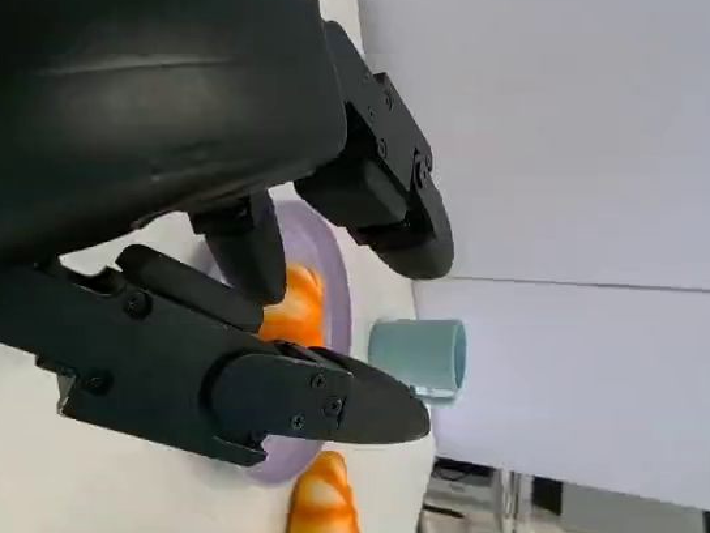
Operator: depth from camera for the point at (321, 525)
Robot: 40.3 cm.
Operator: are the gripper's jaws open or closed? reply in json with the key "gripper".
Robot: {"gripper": "open"}
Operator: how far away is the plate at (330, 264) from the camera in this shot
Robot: 43.1 cm.
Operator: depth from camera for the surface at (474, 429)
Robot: 82.0 cm.
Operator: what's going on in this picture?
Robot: a black robotic gripper hovers over a white table with a purple plate, some orange and cream bread-like items and a teal cup.
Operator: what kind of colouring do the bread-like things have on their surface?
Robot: they have orange-brown and pale cream patches.
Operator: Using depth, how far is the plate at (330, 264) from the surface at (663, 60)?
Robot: 33.9 cm.
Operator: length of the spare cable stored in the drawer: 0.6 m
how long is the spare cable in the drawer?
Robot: the spare cable is 0.6 m long.
